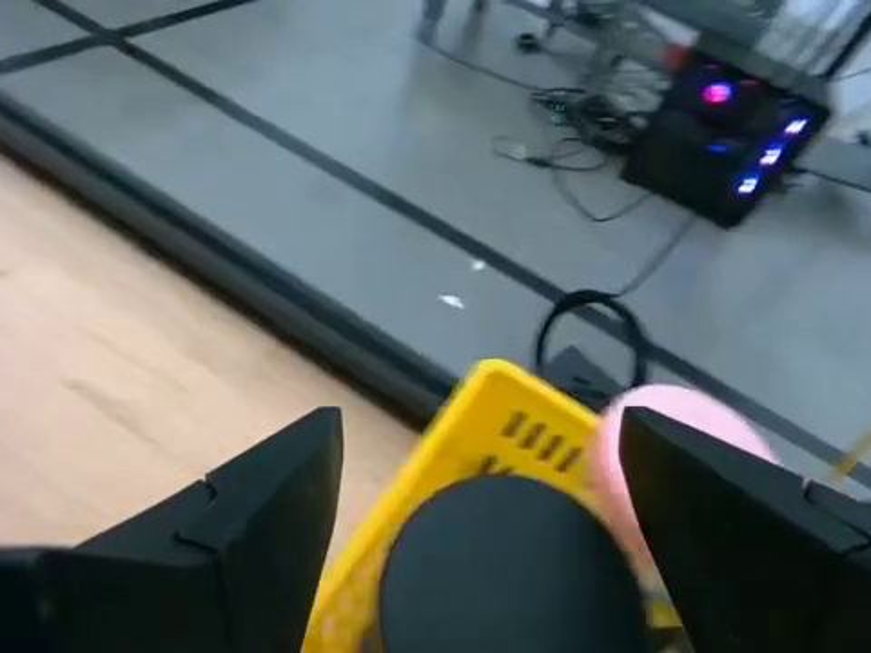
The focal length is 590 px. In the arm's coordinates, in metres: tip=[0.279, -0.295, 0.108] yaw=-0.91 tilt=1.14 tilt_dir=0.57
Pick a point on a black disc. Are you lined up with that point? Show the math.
Black disc: at (507, 579)
Going straight down, the gripper lands at: (387, 624)
Gap right in the picture: about 0.005 m
Gap up in the picture: about -0.024 m, ignoring height (the point only appears above the landing spot because of the viewpoint)
Picture right, in the arm's axes = (cos(yaw), sin(yaw)) = (cos(-0.91), sin(-0.91)) = (0.614, -0.790)
Picture up, in the arm's axes = (-sin(yaw), cos(yaw)) = (0.790, 0.614)
Move = gap right * picture right + gap up * picture up = 0.005 * (0.614, -0.790) + (-0.024) * (0.790, 0.614) = (-0.016, -0.019) m
Goal = tip + move = (0.279, -0.295) + (-0.016, -0.019) = (0.263, -0.314) m
Distance to move = sqrt((-0.016)^2 + (-0.019)^2) = 0.025 m
Lined up (within 0.02 m)? 0.025 >= 0.02, so no
